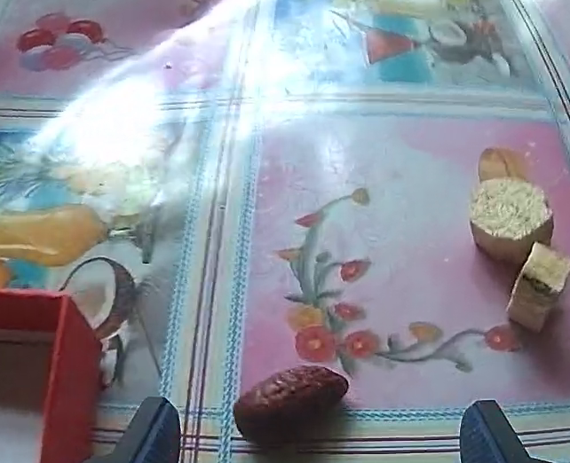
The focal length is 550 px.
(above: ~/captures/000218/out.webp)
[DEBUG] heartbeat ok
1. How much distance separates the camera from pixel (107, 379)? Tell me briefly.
Around 160 millimetres.
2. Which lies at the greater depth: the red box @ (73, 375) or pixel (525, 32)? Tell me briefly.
pixel (525, 32)
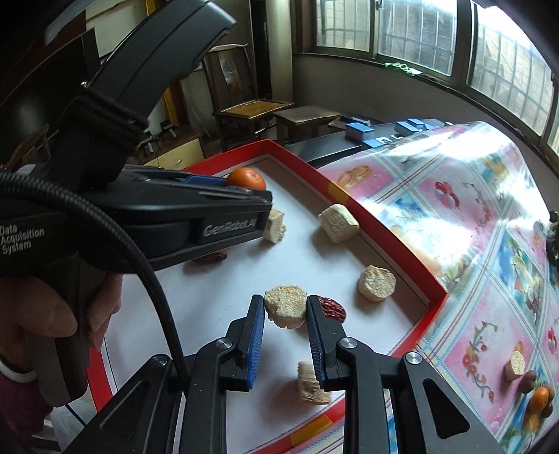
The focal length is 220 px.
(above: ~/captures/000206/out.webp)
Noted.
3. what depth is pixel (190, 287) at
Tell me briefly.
Maybe 158 millimetres.
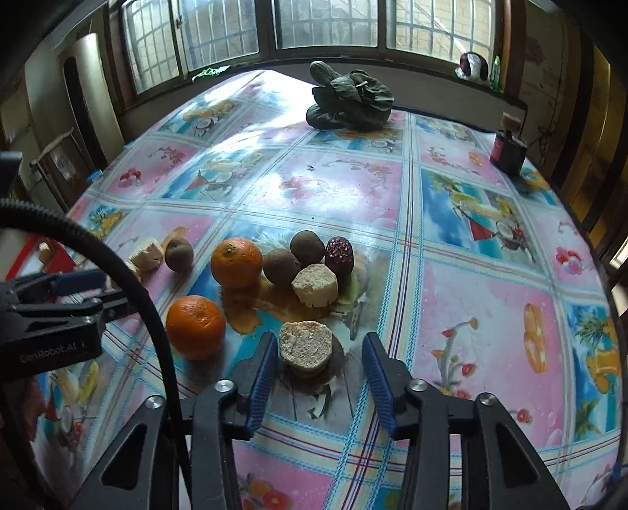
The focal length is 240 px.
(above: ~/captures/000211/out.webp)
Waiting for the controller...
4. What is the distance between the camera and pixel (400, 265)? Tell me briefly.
Estimated at 158 millimetres.
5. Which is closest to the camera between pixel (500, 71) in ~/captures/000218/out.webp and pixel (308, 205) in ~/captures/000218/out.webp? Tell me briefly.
The closer one is pixel (308, 205) in ~/captures/000218/out.webp.
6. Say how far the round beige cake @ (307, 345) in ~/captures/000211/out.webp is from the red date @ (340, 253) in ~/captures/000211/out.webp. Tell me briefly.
Straight line: 60 millimetres.
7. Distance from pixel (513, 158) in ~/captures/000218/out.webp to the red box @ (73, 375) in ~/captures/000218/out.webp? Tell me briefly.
176 millimetres
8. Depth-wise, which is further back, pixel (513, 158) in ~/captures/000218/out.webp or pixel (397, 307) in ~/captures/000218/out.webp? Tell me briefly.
Pixel (513, 158) in ~/captures/000218/out.webp is more distant.
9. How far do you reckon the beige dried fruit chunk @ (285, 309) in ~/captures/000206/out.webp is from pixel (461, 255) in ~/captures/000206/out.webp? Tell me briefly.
Best guess: 211 millimetres.
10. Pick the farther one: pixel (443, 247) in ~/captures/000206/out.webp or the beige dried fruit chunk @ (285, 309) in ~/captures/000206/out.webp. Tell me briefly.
Pixel (443, 247) in ~/captures/000206/out.webp, by depth.
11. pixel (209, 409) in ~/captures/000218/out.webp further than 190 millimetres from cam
No
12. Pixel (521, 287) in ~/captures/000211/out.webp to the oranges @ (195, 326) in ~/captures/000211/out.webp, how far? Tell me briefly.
Just about 222 millimetres.
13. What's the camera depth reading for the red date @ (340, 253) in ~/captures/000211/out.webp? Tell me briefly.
The depth is 146 millimetres.
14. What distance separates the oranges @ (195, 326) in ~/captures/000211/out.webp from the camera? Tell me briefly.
Approximately 107 millimetres.
